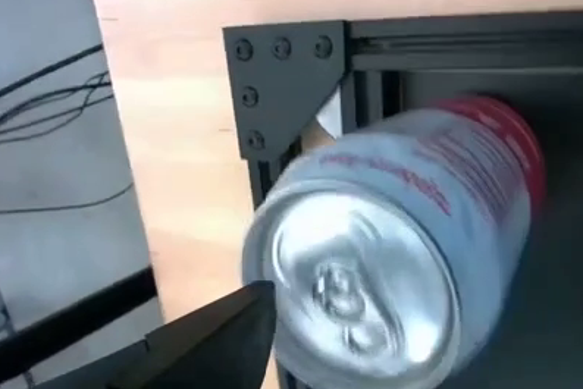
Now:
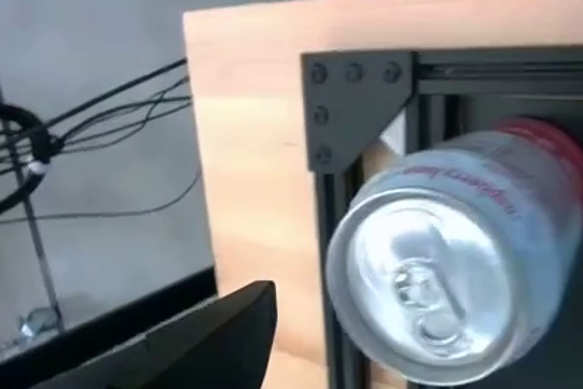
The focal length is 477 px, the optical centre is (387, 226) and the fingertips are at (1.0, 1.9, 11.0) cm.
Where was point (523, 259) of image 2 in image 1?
[455, 258]
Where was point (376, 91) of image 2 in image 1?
[307, 68]
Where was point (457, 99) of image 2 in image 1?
[396, 74]
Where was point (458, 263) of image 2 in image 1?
[383, 264]
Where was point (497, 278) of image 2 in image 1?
[427, 280]
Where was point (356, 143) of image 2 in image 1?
[290, 126]
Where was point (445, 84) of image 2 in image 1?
[381, 59]
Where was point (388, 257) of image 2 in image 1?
[306, 258]
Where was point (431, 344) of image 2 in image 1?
[359, 353]
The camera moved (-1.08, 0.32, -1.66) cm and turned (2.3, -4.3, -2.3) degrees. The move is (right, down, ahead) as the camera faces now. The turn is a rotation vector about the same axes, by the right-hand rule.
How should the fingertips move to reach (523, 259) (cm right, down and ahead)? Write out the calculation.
Match in image 1: (455, 258)
Lens distortion: small
Without the rotation = (455, 258) rotated by (-2.3, 4.3, 2.3) degrees = (491, 281)
Parallax in x = 491 − 523 = -32 px
Pixels from centre = 491 − 387 = 104 px
Depth = (focal length × move right − pixels from centre × move ahead) ÷ parallax = (477 × (-1.08) − 104 × (-1.66)) ÷ (-32) = (-515.16 − (-172.64)) ÷ (-32) = -342.52 ÷ (-32) = 10.7 cm
Right of the camera = (x − centre x) × depth ÷ focal length = (523 − 387) × 10.7 ÷ 477 = 3.1 cm
Down from the camera = (y − centre y) × depth ÷ focal length = (259 − 226) × 10.7 ÷ 477 = 0.7 cm
From the fingertips = (right, down, depth) − fingertips = (3.1, 0.7, 10.7) − (1.0, 1.9, 11.0) = (2.1, -1.2, -0.3) cm
Between the fingers? maybe
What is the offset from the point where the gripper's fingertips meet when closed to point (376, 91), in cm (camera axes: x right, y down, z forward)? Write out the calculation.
Match in image 1: (307, 68)
Lens distortion: small
Without the rotation = (307, 68) rotated by (-2.3, 4.3, 2.3) degrees = (350, 88)
Parallax in x = 350 − 376 = -26 px
Pixels from centre = 350 − 387 = -37 px
Depth = (focal length × move right − pixels from centre × move ahead) ÷ parallax = (477 × (-1.08) − (-37) × (-1.66)) ÷ (-26) = (-515.16 − 61.42) ÷ (-26) = -576.58 ÷ (-26) = 22.2 cm
Right of the camera = (x − centre x) × depth ÷ focal length = (376 − 387) × 22.2 ÷ 477 = -0.5 cm
Down from the camera = (y − centre y) × depth ÷ focal length = (91 − 226) × 22.2 ÷ 477 = -6.3 cm
From the fingertips = (right, down, depth) − fingertips = (-0.5, -6.3, 22.2) − (1.0, 1.9, 11.0) = (-1.5, -8.2, 11.2) cm
Between the fingers? no
